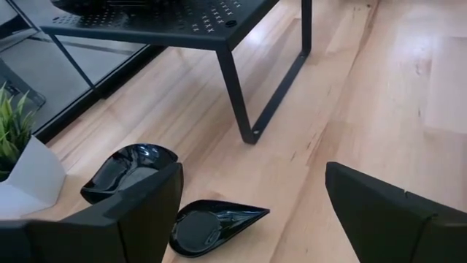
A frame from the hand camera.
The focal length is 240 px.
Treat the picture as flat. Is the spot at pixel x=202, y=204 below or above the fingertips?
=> Below.
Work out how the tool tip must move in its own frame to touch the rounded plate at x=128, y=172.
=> 0.134 m left, 0.079 m down, 0.144 m forward.
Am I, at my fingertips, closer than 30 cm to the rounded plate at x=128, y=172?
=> yes
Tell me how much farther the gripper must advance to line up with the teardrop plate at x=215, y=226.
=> Approx. 0.079 m.
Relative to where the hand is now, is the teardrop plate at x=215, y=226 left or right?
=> Left!
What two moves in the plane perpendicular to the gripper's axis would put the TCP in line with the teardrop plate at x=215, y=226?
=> 0.029 m left, 0.100 m down.
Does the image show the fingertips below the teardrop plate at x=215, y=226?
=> No.
